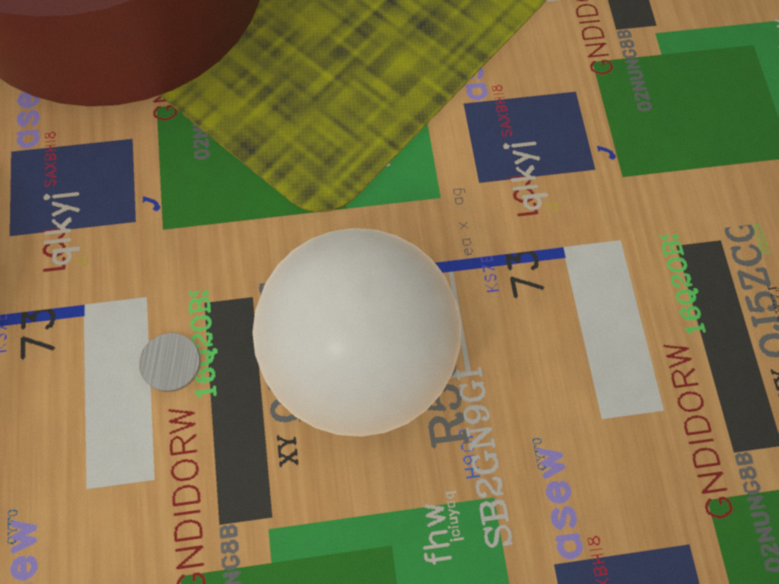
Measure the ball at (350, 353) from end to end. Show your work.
True size ≈ 5.5 cm
Opposite edges: (328, 431), (385, 233)
Size in the image = √((385 - 328)² + (431 - 233)²) = 206 px
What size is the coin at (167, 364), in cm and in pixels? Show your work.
True size ≈ 1.8 cm
Opposite edges: (148, 384), (191, 340)
Size in the image = √((191 - 148)² + (384 - 340)²) = 62 px
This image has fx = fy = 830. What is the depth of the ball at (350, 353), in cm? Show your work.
Depth = focal length · true size / size in the image = 830 · 5.5 / 206 = 22.2 cm
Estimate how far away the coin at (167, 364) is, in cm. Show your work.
Depth = focal length · true size / size in the image = 830 · 1.8 / 62 = 24.1 cm
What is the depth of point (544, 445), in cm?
25.3
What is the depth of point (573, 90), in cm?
29.6
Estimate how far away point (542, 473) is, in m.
0.25
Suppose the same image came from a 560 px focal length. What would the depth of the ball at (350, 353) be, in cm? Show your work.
Depth = focal length · true size / size in the image = 560 · 5.5 / 206 = 15.0 cm
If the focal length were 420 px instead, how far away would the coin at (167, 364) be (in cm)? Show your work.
Depth = focal length · true size / size in the image = 420 · 1.8 / 62 = 12.2 cm
